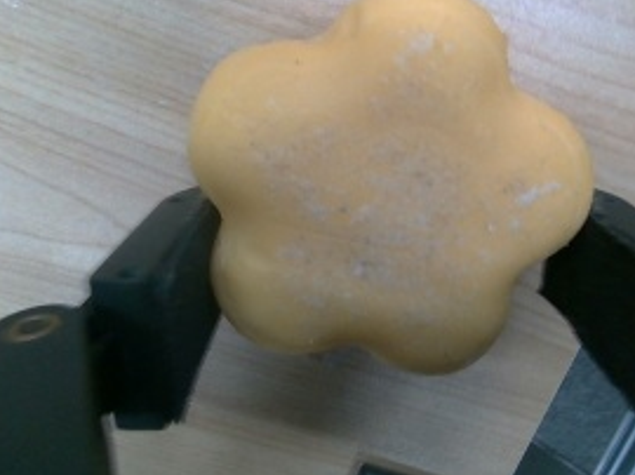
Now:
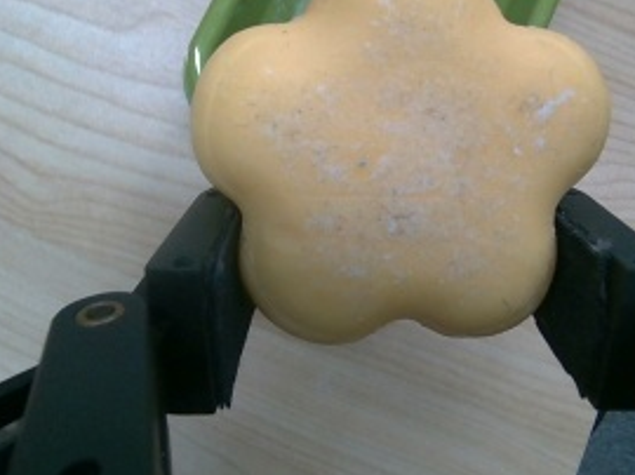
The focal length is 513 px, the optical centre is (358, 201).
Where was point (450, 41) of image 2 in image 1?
moved
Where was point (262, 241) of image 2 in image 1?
moved
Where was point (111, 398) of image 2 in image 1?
on the gripper
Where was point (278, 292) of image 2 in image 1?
moved
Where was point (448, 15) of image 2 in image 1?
moved
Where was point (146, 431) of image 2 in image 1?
on the gripper
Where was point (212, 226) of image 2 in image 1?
on the gripper
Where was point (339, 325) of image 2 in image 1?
moved
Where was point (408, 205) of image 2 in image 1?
moved
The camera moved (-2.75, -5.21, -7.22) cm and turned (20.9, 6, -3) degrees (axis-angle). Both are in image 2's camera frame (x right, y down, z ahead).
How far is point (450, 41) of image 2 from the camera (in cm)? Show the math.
Match in image 1: it moved, so can't triangulate
Estimated depth ≈ 7.4 cm
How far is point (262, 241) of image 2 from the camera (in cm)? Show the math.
Match in image 1: it moved, so can't triangulate
Estimated depth ≈ 7.7 cm
